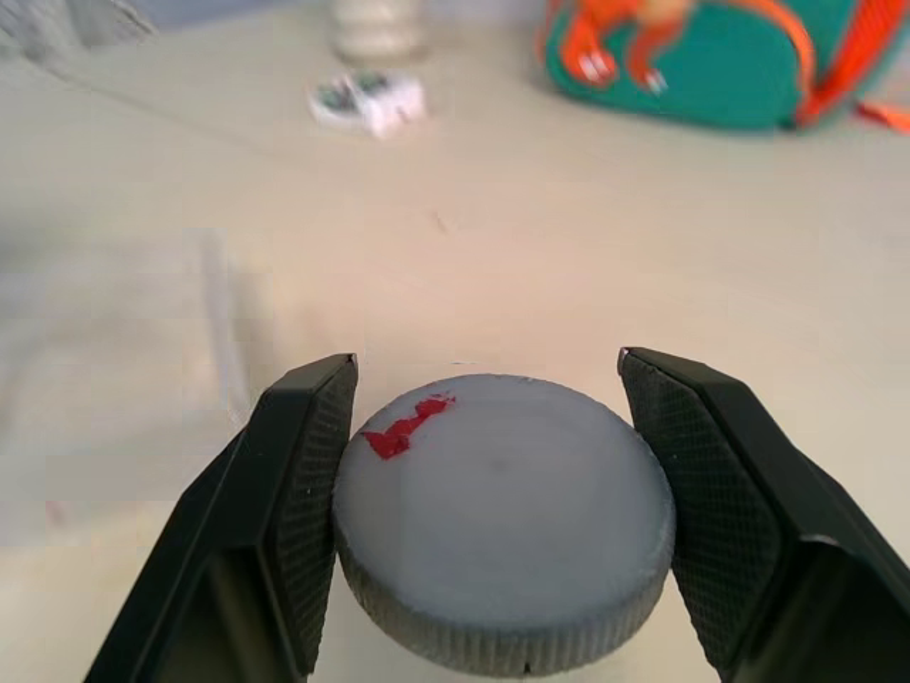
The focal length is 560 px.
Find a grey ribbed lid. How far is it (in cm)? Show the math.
Location: (506, 518)
Endpoints: (337, 526), (674, 526)
Size in the image = 674 - 337 = 337 px
True size ≈ 4.3 cm
Distance from the camera = focal length × true size / size in the image = 560 × 4.3 / 337 = 7.1 cm
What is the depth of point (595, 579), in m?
0.065
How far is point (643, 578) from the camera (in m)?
0.066
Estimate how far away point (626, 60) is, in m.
0.404
